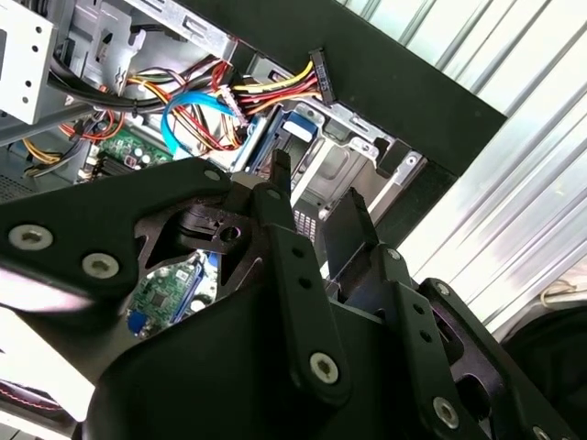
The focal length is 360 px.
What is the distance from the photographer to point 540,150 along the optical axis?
0.35 m

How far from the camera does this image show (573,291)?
2.106 ft

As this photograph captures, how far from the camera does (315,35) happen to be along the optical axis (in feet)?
0.54

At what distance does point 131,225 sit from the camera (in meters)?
0.08

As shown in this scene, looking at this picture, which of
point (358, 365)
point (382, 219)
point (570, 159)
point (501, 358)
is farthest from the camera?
point (570, 159)

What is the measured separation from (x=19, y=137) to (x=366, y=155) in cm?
23.9

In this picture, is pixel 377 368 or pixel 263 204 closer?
pixel 377 368

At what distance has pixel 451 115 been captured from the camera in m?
0.17

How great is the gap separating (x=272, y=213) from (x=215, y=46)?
11.1 centimetres

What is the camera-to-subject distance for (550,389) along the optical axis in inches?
25.14

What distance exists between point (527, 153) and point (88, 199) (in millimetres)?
393

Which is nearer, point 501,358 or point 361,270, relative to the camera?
point 501,358

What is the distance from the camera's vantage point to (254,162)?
8.76 inches

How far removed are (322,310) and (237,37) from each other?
14.2cm

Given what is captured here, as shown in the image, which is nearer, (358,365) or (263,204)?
(358,365)

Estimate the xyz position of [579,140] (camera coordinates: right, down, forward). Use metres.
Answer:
(0.274, -0.074, 0.342)

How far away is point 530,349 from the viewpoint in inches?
24.99

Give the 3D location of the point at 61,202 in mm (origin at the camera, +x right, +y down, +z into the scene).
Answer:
(-47, -3, 73)

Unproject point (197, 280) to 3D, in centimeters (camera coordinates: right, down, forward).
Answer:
(-11.3, 7.5, 43.5)

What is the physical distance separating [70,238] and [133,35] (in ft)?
0.89

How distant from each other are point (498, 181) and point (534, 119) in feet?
0.21

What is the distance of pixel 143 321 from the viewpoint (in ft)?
1.58

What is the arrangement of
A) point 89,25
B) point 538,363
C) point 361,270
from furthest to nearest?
point 538,363 > point 89,25 > point 361,270
